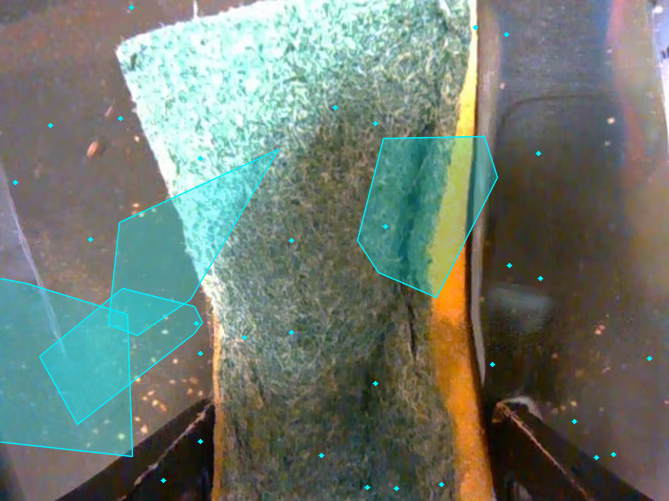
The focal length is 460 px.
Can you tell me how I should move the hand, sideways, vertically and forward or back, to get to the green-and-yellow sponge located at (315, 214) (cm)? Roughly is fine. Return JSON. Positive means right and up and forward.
{"right_cm": -1, "up_cm": 4, "forward_cm": 1}

